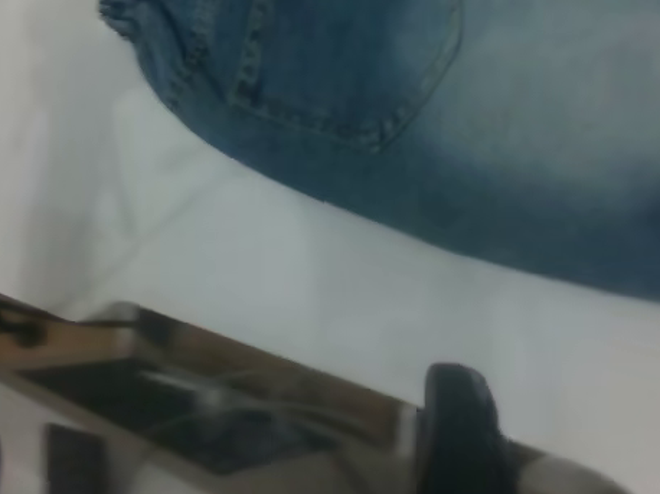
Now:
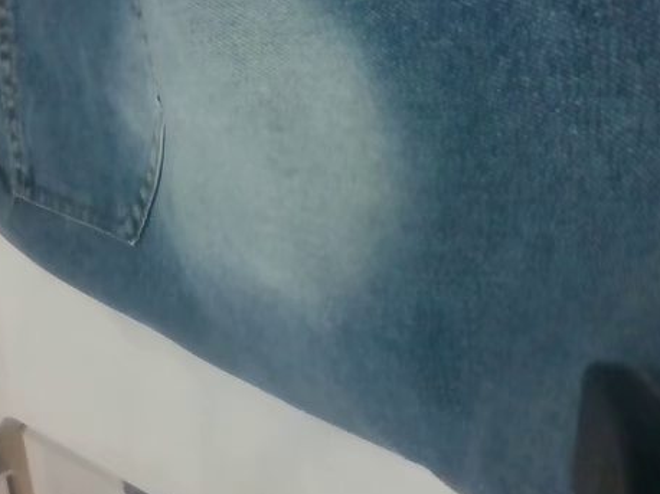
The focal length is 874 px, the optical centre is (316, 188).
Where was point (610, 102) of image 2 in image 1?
out of view
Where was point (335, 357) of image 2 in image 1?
[602, 232]
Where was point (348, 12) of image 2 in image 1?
out of view
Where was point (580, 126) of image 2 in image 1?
out of view
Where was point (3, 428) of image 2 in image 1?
[110, 311]
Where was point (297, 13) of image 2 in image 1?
out of view
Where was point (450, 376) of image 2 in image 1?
out of view
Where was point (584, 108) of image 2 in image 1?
out of view
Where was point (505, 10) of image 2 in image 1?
out of view
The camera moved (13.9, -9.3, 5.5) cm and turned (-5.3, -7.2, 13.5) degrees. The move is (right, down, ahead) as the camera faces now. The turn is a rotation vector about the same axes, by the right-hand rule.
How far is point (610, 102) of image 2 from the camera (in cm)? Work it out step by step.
Match in image 1: out of view, so can't triangulate
Estimated depth ≈ 18.9 cm
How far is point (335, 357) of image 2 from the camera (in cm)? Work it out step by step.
Match in image 1: (602, 232)
Lens distortion: small
With the camera's turn undone = (602, 232) rotated by (5.3, 7.2, -13.5) degrees = (723, 67)
Parallax in x = 723 − 335 = 388 px
Pixels from centre = 723 − 316 = 407 px
Depth = (focal length × move right − pixels from centre × move ahead) / parallax = (874 × 13.9 − 407 × 5.5) / 388 = (12148.6 − 2238.5) / 388 = 9910.1 / 388 = 25.5 cm
